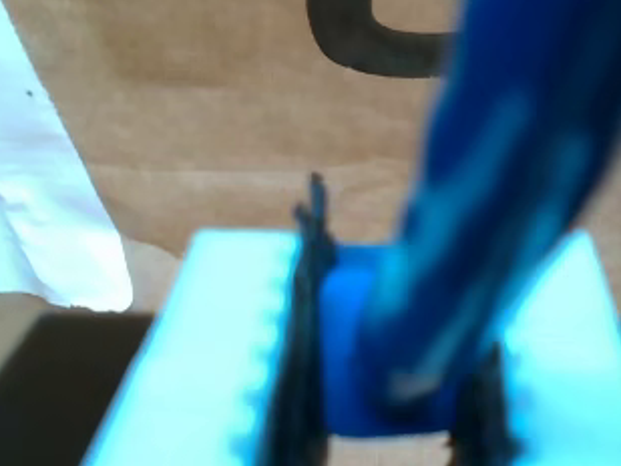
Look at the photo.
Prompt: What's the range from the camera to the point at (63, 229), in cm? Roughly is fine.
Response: 34 cm

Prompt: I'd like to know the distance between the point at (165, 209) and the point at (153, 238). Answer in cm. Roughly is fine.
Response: 1 cm

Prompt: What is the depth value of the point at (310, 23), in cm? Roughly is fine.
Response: 27 cm

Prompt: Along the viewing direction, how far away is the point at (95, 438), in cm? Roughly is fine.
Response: 8 cm

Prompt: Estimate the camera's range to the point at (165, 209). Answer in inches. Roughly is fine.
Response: 13 in

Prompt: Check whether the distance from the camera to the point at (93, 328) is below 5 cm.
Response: no

